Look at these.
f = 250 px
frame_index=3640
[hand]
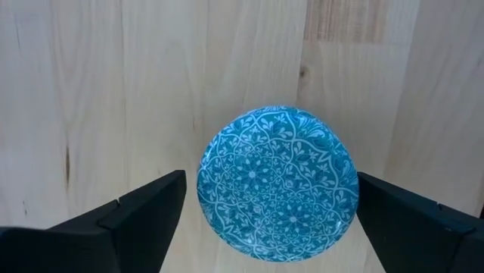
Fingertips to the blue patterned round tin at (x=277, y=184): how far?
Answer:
roughly 1.5 cm
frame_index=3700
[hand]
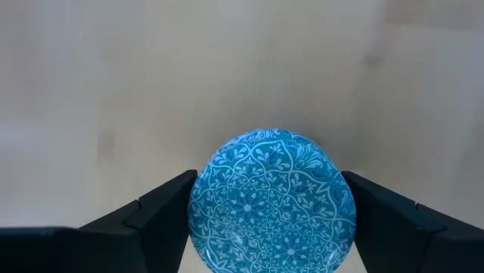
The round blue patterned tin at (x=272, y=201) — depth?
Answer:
roughly 8.4 cm
